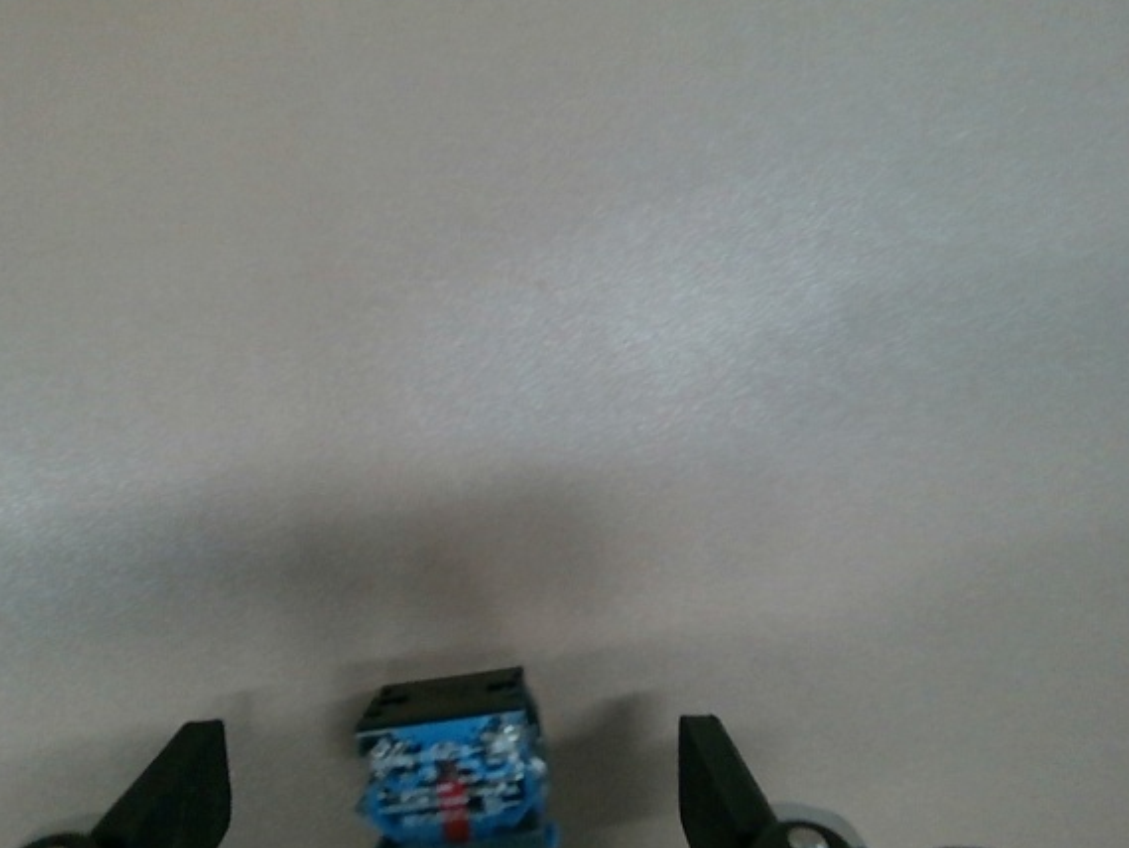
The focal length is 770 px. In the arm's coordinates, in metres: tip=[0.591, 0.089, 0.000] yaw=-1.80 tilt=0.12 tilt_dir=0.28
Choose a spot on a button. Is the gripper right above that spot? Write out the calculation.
Button: at (453, 791)
Going straight down, the gripper lands at: (454, 729)
Error right in the picture ~ 0.003 m
Error up in the picture ~ -0.002 m
Picture right, in the arm's axes = (cos(yaw), sin(yaw)) = (cos(-1.80), sin(-1.80)) = (-0.227, -0.974)
Picture up, in the arm's axes = (-sin(yaw), cos(yaw)) = (0.974, -0.227)
Move = error right * picture right + error up * picture up = 0.003 * (-0.227, -0.974) + (-0.002) * (0.974, -0.227) = (-0.003, -0.002) m
Goal = tip + move = (0.591, 0.089) + (-0.003, -0.002) = (0.588, 0.087) m
Length of the move = sqrt((-0.003)**2 + (-0.002)**2) = 0.004 m
Lined up (within 0.02 m)? 0.004 < 0.02, so yes
